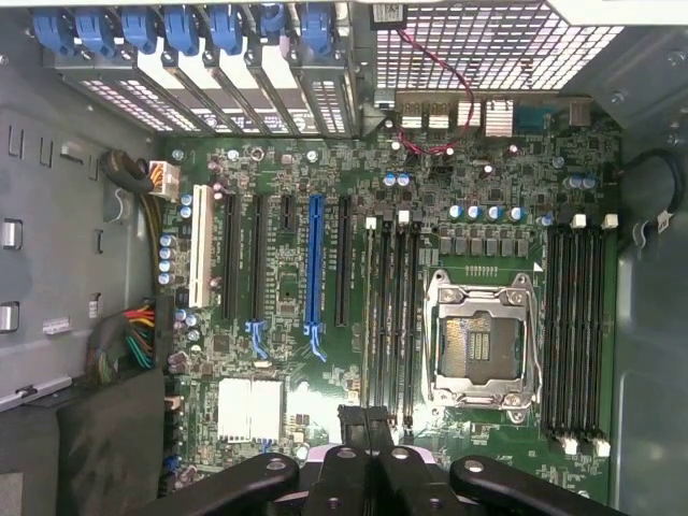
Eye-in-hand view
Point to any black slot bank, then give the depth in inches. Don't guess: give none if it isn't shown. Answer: (391, 312), 11.7 inches
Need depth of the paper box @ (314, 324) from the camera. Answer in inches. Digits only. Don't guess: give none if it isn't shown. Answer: none
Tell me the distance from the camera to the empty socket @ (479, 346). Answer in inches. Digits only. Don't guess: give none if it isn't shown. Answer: 11.4
